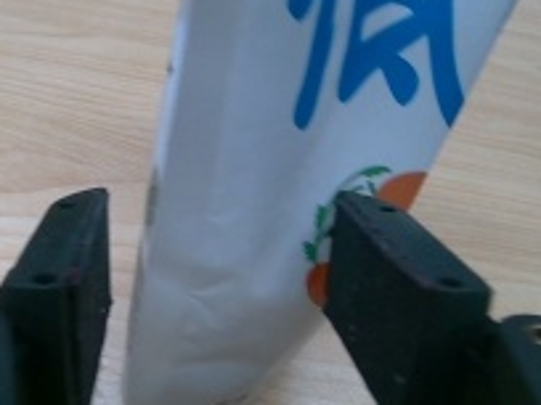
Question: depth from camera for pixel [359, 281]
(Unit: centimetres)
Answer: 9.2 cm.

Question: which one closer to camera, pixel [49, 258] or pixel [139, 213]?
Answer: Pixel [49, 258].

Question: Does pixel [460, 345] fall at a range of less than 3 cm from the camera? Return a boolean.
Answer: False

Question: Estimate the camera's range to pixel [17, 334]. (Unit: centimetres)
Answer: 6.9 cm.

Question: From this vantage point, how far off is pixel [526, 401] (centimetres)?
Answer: 6.4 cm.

